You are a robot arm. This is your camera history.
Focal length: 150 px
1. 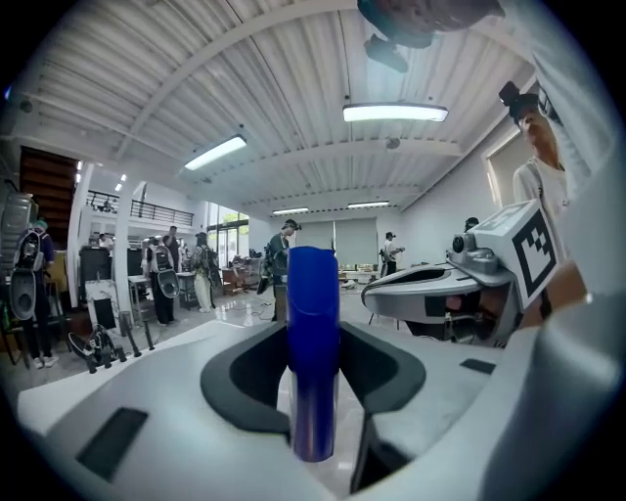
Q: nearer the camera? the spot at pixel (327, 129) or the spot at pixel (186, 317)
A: the spot at pixel (327, 129)
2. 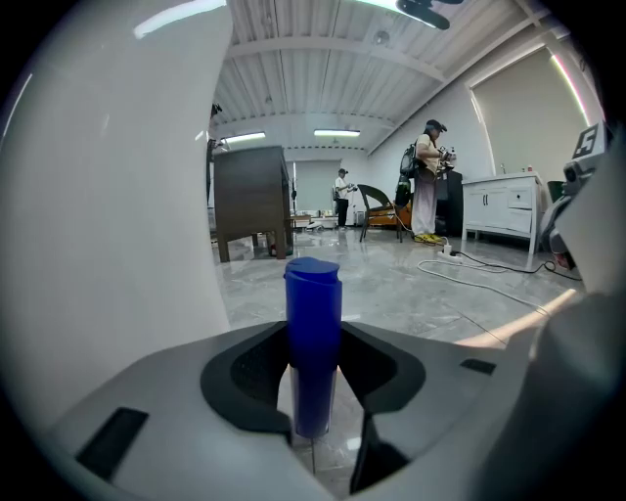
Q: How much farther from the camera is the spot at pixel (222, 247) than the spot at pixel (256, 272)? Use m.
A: 0.20 metres
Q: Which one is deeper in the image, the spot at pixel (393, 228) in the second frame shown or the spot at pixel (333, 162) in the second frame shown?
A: the spot at pixel (333, 162) in the second frame shown
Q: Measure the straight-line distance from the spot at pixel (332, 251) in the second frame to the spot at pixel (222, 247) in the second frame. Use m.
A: 0.82 metres
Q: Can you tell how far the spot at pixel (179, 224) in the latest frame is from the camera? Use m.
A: 0.10 metres
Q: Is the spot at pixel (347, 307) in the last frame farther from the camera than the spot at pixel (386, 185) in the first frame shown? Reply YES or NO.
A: NO
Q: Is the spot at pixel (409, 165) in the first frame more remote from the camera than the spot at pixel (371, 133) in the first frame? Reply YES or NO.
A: YES
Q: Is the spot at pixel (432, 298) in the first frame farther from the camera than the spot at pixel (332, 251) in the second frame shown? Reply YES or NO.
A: NO
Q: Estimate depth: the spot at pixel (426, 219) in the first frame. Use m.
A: 3.48 metres
